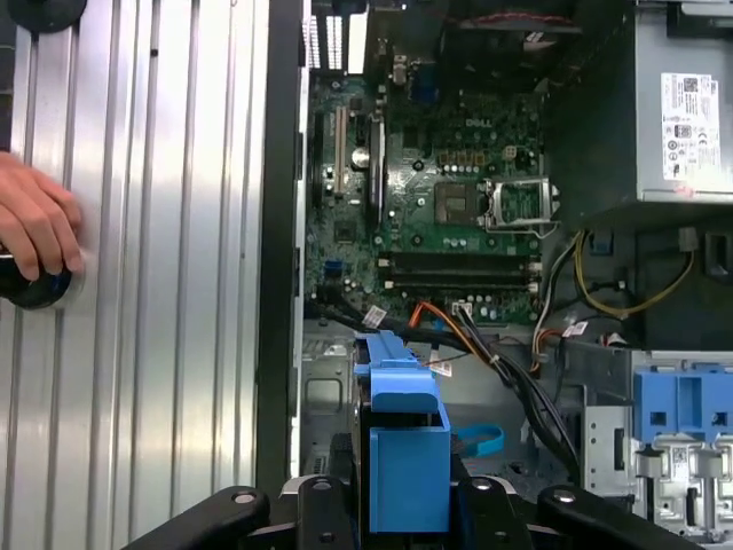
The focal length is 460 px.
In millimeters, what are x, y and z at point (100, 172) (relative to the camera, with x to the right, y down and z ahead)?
(-268, -110, 458)

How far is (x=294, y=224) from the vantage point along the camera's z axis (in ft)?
0.958

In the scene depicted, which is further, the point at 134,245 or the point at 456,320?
the point at 134,245

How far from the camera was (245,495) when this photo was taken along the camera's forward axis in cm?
10.9

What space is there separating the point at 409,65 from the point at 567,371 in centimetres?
31.4

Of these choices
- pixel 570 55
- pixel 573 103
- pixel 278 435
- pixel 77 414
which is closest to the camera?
pixel 278 435

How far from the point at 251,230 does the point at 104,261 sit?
0.150 metres

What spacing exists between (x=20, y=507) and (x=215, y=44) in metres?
0.501

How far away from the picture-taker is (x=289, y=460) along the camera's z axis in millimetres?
287

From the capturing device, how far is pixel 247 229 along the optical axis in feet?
1.519

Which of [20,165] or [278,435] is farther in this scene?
[20,165]

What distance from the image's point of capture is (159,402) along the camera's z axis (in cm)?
45.0

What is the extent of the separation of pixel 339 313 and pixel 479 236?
0.166 m

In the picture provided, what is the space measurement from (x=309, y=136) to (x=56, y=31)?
287 mm

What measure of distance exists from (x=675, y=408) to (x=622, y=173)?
169mm

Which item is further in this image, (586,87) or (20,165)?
(20,165)

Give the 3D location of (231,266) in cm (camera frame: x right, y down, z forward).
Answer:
(-13.3, -1.4, 45.9)

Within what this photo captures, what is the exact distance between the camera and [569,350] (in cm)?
38.8

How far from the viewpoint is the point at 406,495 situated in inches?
4.52

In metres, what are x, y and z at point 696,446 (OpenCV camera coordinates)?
(0.226, 0.113, 0.306)

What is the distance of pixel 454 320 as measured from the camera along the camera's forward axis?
1.375ft

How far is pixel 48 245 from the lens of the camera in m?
0.400

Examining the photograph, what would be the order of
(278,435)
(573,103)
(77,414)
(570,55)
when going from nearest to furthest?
(278,435) < (570,55) < (573,103) < (77,414)
